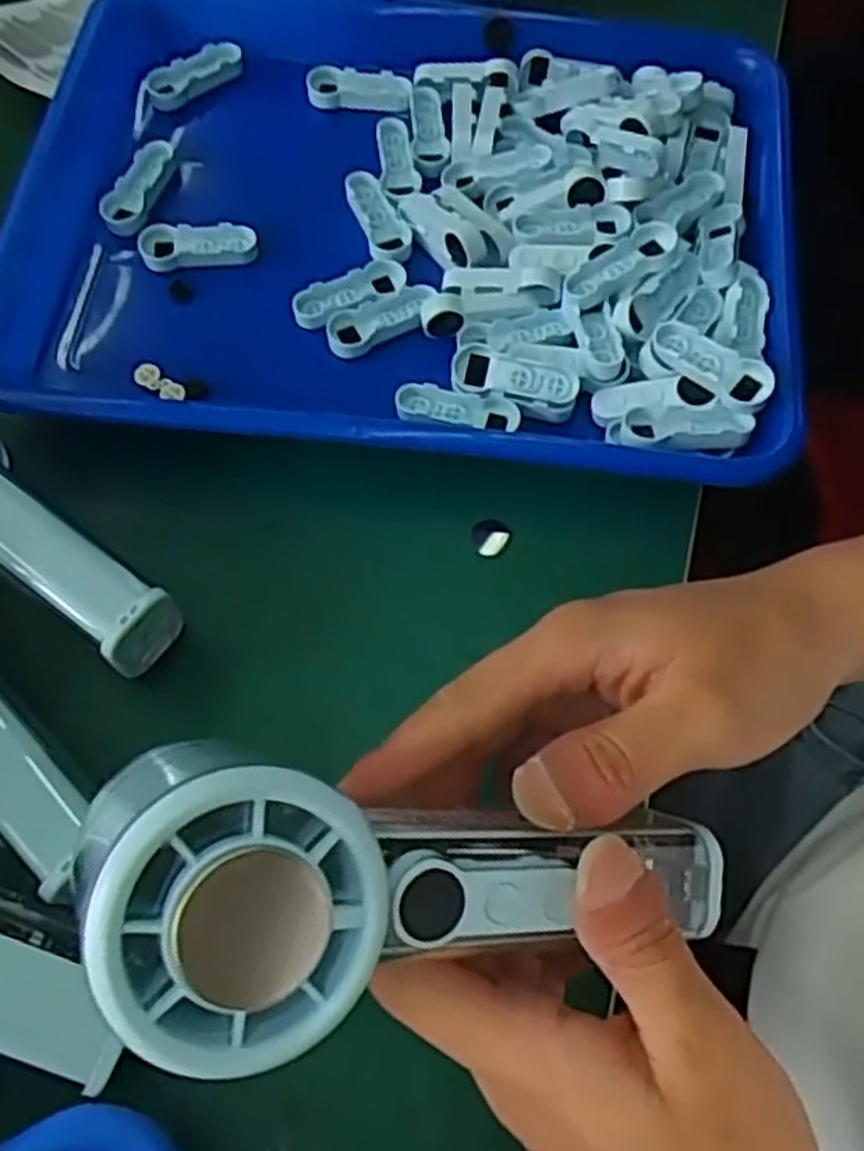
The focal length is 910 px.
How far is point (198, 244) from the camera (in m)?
0.395
